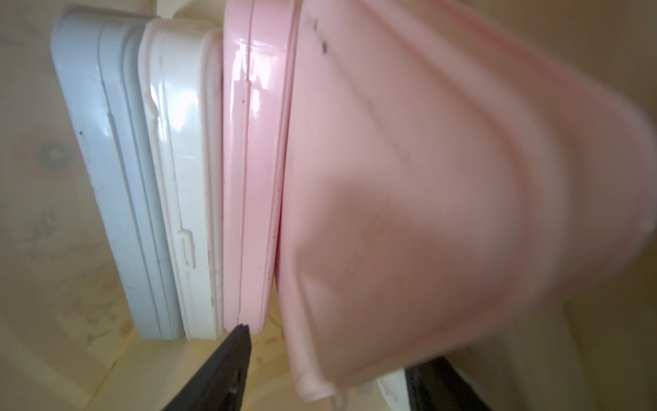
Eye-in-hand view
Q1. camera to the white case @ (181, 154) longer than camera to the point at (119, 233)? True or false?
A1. false

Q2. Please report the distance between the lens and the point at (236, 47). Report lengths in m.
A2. approximately 0.091 m

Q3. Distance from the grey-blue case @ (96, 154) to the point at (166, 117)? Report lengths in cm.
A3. approximately 4.0 cm

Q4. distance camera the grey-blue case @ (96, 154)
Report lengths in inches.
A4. approximately 4.2 in

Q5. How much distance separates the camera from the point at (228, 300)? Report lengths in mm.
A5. approximately 150 mm

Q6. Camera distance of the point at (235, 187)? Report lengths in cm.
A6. approximately 11.6 cm

